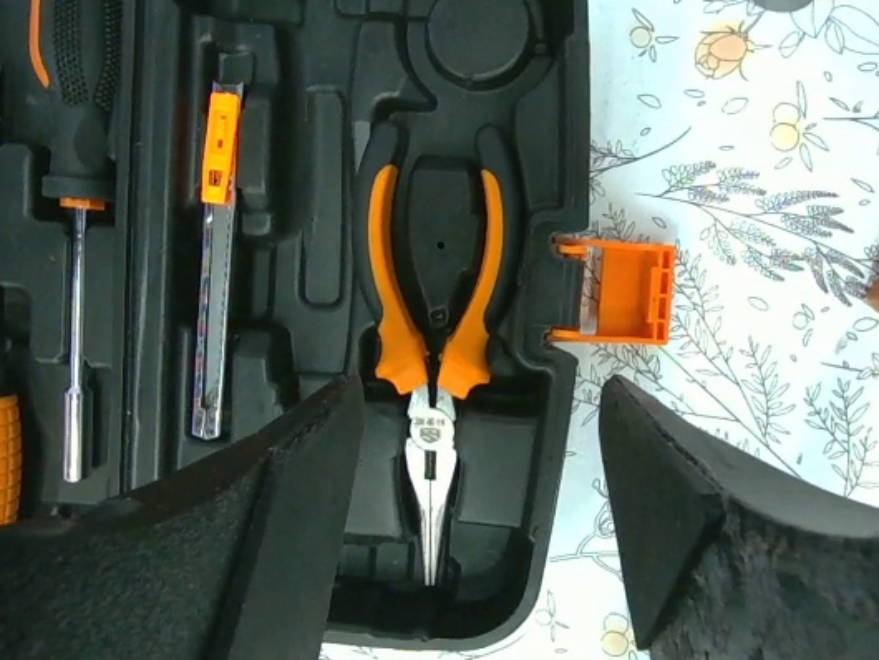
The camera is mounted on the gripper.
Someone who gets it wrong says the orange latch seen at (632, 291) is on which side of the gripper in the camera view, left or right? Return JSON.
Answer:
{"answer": "left"}
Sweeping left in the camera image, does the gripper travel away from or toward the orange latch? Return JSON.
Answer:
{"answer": "away from"}
